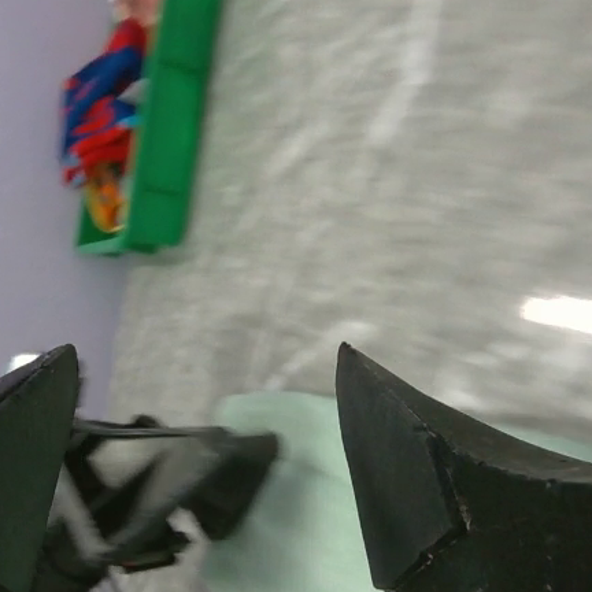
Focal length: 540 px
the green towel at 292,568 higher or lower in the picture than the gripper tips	lower
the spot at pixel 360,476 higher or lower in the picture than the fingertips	lower
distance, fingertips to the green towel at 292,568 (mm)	188
